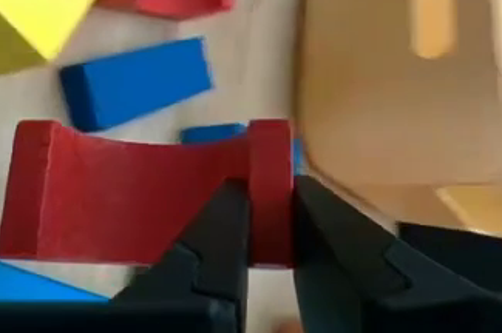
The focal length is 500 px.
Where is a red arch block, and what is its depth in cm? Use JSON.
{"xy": [105, 195], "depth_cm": 11.2}
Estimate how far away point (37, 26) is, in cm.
12.9
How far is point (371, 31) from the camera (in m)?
0.293
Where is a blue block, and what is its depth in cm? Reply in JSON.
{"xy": [122, 85], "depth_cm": 17.7}
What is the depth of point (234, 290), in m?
0.062
